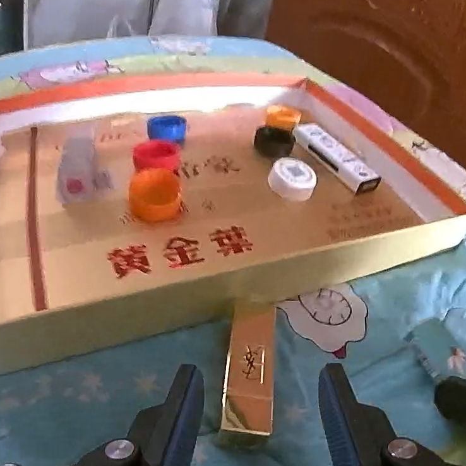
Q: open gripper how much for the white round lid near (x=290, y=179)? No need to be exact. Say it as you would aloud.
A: Thirty millimetres
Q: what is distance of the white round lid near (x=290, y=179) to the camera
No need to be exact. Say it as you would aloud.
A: Two hundred thirty-six millimetres
